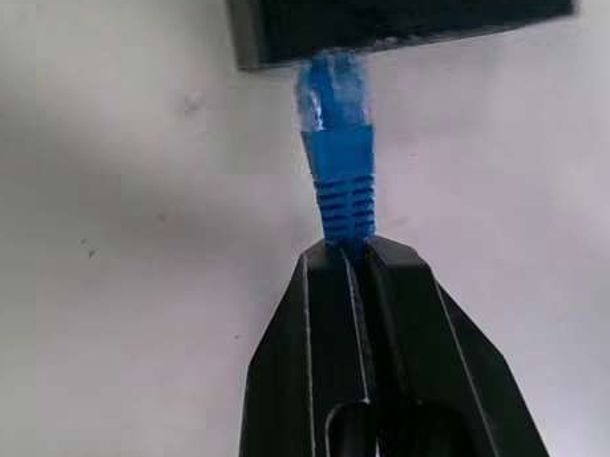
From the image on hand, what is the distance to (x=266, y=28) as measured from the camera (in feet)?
0.239

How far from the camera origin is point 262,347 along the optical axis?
0.067 m

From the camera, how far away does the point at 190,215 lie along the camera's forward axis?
101mm

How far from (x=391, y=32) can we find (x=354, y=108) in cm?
1.3

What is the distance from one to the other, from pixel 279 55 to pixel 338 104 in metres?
0.011

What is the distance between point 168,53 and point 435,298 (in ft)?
0.202

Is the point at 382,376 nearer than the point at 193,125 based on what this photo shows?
Yes

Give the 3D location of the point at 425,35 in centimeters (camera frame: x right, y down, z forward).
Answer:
(1.9, -3.0, 8.3)

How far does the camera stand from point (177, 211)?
0.100m

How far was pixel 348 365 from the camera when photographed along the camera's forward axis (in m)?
0.064

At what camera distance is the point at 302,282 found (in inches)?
3.07

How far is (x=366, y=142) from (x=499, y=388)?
4.0 centimetres

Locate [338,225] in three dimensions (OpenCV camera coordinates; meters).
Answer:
(0.005, -0.001, 0.088)

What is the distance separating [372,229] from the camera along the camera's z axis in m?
0.090

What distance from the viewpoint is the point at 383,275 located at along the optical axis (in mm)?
77

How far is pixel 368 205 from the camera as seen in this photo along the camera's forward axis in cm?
8.7

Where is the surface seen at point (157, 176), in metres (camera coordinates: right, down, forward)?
(-0.028, -0.010, 0.098)

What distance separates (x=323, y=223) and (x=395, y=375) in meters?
0.032

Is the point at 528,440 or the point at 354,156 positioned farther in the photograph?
the point at 354,156

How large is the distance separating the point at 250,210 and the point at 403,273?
37 mm
